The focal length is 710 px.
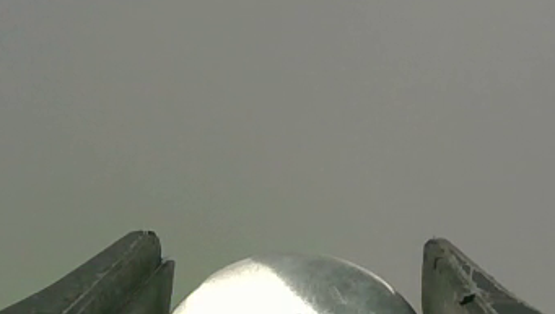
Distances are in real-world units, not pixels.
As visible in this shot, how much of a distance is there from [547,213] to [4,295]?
0.44 meters

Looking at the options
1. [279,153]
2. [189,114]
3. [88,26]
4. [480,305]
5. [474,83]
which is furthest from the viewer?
[474,83]

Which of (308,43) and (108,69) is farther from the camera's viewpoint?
(308,43)

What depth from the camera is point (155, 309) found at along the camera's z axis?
5.18 inches

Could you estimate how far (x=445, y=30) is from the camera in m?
0.50

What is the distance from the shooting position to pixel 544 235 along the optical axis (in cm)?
60.3

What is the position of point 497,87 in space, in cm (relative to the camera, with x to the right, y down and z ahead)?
(16.9, -5.4, 53.4)

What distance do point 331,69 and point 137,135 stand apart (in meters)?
0.13

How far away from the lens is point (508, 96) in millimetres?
542

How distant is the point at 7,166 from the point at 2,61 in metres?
0.06

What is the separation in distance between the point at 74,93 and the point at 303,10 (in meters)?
0.15

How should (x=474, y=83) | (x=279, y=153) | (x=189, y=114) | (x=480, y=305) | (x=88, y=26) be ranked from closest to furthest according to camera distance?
1. (x=480, y=305)
2. (x=88, y=26)
3. (x=189, y=114)
4. (x=279, y=153)
5. (x=474, y=83)

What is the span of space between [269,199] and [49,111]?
14.9cm

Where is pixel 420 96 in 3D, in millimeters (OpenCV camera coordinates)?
(103, -43, 500)

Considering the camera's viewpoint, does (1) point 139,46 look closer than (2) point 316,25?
Yes

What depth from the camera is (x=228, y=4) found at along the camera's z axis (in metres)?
0.42

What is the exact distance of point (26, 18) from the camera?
367mm

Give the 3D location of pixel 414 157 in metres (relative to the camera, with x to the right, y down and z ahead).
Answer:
(0.100, 0.000, 0.510)

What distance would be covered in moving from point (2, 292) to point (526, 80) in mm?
403

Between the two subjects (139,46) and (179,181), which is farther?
(179,181)

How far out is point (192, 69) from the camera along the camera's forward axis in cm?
41.5

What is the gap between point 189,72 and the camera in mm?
415

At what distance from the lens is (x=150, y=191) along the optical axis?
421 millimetres
